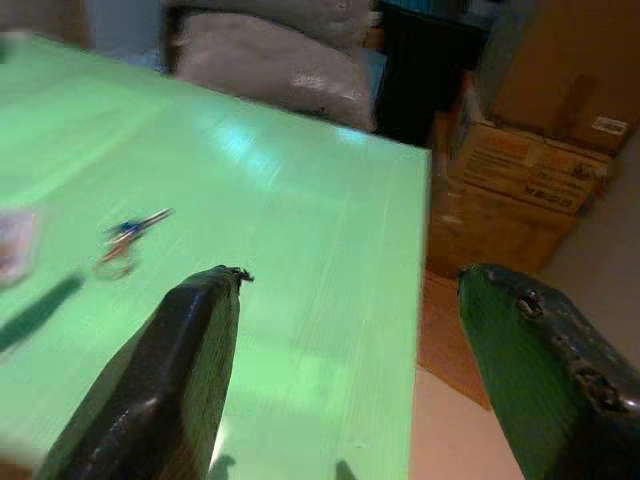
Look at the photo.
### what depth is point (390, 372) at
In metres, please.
About 0.25 metres.

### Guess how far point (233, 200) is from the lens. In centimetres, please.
About 35 centimetres.

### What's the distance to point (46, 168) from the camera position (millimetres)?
About 336 millimetres.

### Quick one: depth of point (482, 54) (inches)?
About 40 inches.

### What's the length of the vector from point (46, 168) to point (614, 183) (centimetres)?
About 98 centimetres.

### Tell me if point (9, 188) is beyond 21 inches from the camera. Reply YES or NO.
NO.

